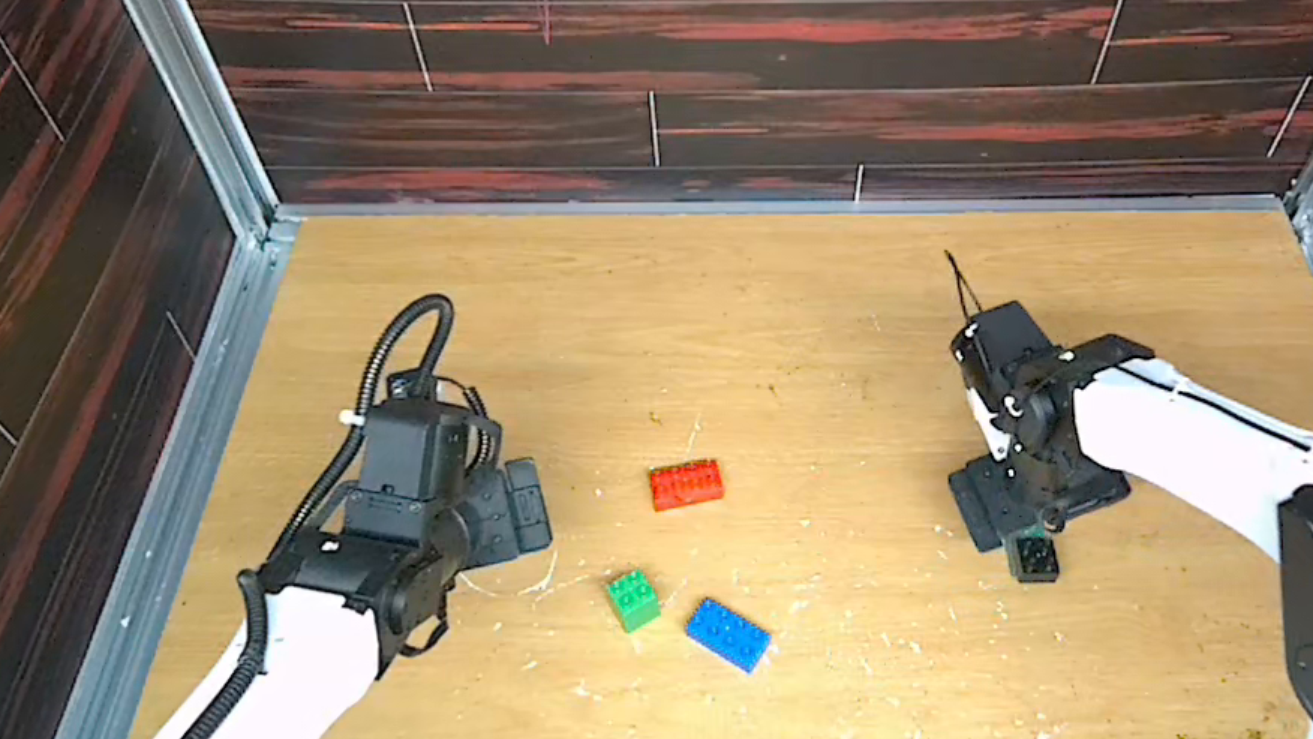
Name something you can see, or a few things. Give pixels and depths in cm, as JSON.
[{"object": "green small lego brick", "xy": [636, 601], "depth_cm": 89.8}, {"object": "blue lego brick", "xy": [744, 643], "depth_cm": 89.4}, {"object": "red lego brick", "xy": [672, 486], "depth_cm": 98.6}]
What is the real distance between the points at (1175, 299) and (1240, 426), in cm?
59.7
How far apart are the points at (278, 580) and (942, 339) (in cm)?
71.2
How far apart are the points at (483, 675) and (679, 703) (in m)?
0.162
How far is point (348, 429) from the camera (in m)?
0.661
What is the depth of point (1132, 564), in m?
0.957
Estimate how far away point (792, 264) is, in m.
1.177
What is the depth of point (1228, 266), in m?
1.181
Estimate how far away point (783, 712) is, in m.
0.877
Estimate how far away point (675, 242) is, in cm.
120.0
